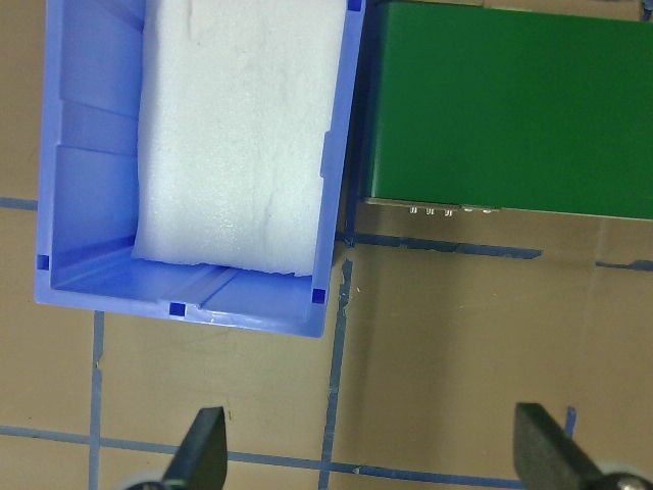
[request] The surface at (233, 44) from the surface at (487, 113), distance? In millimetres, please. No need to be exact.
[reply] Around 217 mm.
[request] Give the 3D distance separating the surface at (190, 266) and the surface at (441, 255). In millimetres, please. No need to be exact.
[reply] Around 233 mm.
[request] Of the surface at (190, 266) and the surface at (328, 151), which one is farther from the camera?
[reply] The surface at (190, 266).
